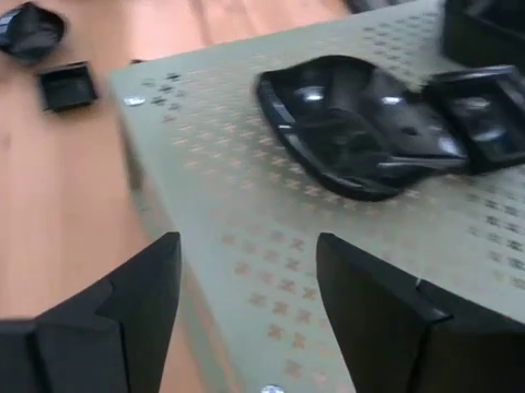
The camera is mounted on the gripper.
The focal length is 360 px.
Q: How much approach distance remains between the fingertips and the square plate at (498, 100)?
A) 0.071 meters
B) 0.134 meters
A: B)
Q: Is the square plate at (498, 100) to the gripper's left or to its right?
A) left
B) right
A: B)
Q: For the gripper to line up with the square plate at (498, 100), what vertical move in the gripper's own frame is needed?
A) down by 0.033 meters
B) up by 0.033 meters
A: B)
